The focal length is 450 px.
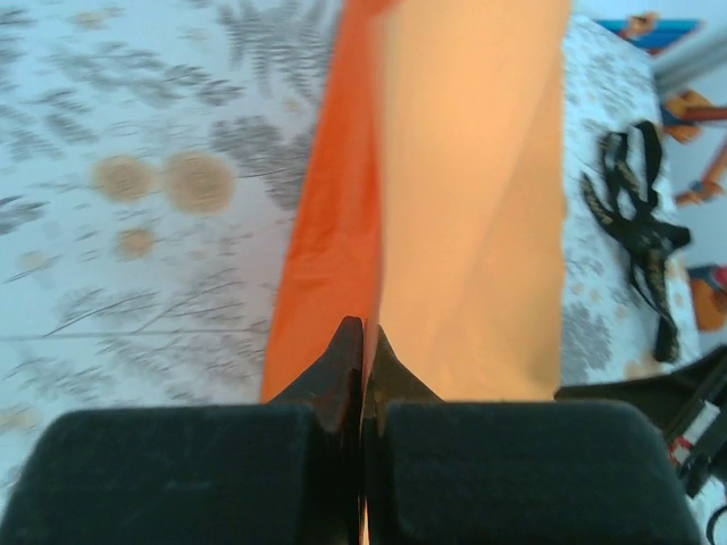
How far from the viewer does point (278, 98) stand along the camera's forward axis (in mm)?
316

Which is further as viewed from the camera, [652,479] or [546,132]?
[546,132]

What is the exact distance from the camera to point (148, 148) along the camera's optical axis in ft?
0.865

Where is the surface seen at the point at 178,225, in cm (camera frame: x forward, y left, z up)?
(26.5, 10.8, 2.9)

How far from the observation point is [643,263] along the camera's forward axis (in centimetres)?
49.8

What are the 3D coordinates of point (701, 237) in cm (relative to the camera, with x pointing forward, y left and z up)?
(63.4, -49.3, 5.1)

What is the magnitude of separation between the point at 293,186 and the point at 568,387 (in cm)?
26.3

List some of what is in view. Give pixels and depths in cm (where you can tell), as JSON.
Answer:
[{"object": "black ribbon", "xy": [636, 216], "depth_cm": 53.1}, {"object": "sheet", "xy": [477, 226]}]

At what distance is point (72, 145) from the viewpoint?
24.3 centimetres

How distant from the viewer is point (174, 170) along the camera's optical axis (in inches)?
10.61

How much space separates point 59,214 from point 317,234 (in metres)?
0.149

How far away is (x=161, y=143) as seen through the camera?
26.8 cm

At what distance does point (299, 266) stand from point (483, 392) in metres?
0.186

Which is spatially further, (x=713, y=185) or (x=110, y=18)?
(x=713, y=185)

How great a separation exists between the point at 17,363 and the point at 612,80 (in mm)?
687

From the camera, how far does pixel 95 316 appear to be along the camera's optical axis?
0.768 feet

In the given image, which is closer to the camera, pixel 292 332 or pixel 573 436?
pixel 573 436

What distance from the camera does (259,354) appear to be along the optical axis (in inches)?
10.79
